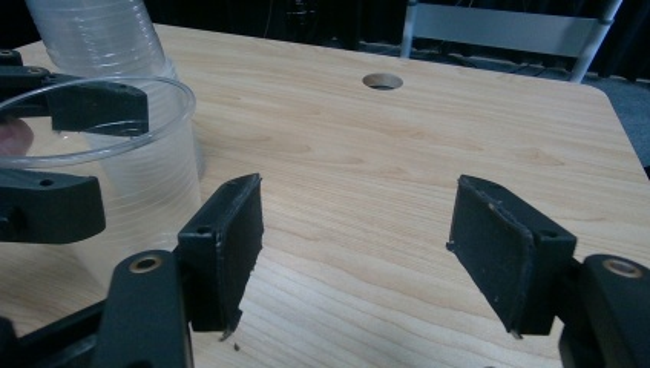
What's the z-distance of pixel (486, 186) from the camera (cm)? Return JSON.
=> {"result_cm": 8.5}
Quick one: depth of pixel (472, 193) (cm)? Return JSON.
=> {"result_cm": 8.5}
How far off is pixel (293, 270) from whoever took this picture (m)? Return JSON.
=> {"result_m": 0.209}
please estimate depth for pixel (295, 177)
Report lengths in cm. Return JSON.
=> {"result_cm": 27.7}
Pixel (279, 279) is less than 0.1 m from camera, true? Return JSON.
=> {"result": false}
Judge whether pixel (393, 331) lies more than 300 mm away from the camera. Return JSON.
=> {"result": false}
